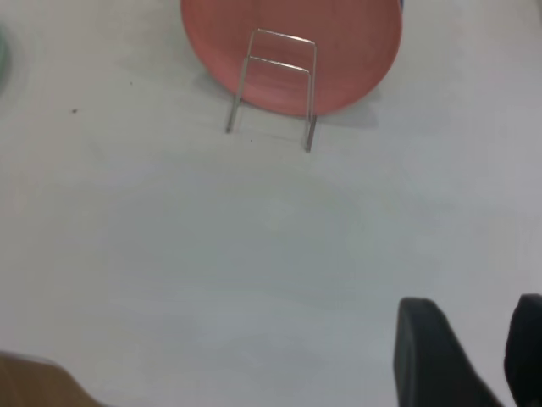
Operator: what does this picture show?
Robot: it shows a mostly empty pale surface with a reddish round dish and a small wire rack near the top, seen from a gripper's camera.
Operator: For this image, determine the depth of the rack at pixel (284, 38). (in millimeters)
Robot: The rack at pixel (284, 38) sits 504 mm from the camera.
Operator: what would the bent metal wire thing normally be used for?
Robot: it looks like a small rack for holding things like plates upright.
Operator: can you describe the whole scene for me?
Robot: a pale, slightly marked surface fills most of the view, with a reddish round plate or dish at the top and a bent metal wire stand against it. dark gripper fingers poke in at the bottom right, and something brown and rounded sits in the bottom left corner. a bit of a greenish object also shows at the left edge.
